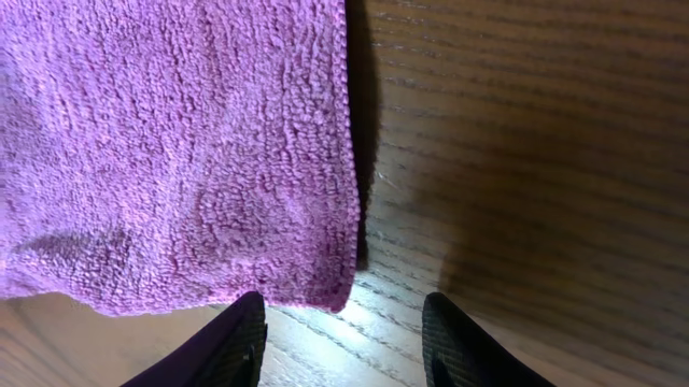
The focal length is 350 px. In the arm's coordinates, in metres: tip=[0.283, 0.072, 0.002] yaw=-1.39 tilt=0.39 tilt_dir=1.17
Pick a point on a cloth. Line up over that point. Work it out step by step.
Cloth: at (180, 199)
Where the gripper would land: (352, 301)
Error right in the picture ≈ -0.057 m
Error up in the picture ≈ 0.028 m
Picture right, in the arm's axes = (cos(yaw), sin(yaw)) = (cos(-1.39), sin(-1.39)) = (0.180, -0.984)
Picture up, in the arm's axes = (-sin(yaw), cos(yaw)) = (0.984, 0.180)
Move = error right × picture right + error up × picture up = -0.057 × (0.180, -0.984) + 0.028 × (0.984, 0.180) = (0.017, 0.061) m
New position = tip + move = (0.283, 0.072) + (0.017, 0.061) = (0.300, 0.133) m
Distance to move = √(0.017² + 0.061²) = 0.063 m
Already lined up (within 0.02 m)? 0.063 ≥ 0.02, so no
